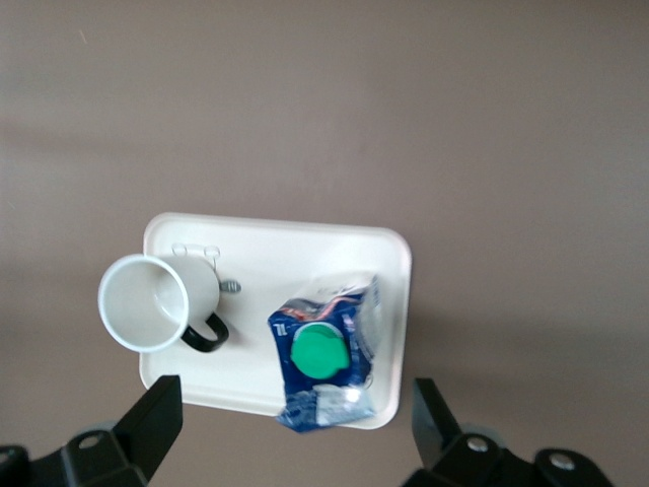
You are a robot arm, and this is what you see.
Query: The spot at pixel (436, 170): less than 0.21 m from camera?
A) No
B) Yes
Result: A
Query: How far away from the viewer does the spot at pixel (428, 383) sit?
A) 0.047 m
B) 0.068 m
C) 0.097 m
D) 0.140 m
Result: D
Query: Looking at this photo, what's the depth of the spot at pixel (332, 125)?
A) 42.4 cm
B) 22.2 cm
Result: A
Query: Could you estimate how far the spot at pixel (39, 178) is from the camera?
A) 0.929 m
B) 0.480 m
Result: B
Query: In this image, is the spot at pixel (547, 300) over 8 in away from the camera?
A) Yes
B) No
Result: A
